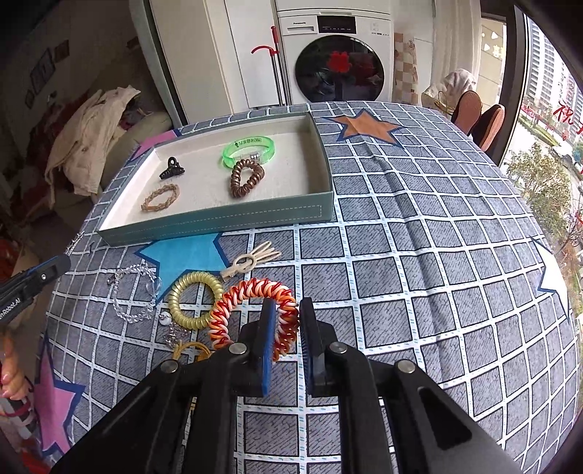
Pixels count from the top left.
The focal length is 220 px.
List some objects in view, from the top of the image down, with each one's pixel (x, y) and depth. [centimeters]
green wristband: [230, 155]; 31.3 cm
black hair claw clip: [173, 169]; 29.7 cm
shallow rectangular box: [296, 186]; 24.9 cm
brown coil hair tie: [237, 190]; 24.0 cm
gold coil hair tie: [145, 206]; 26.3 cm
beige hair tie: [263, 253]; 20.1 cm
gold coil hair tie: [179, 286]; 18.7 cm
silver chain bracelet: [153, 286]; 19.4 cm
silver chain bracelet: [175, 334]; 16.6 cm
yellow hair tie: [205, 353]; 15.3 cm

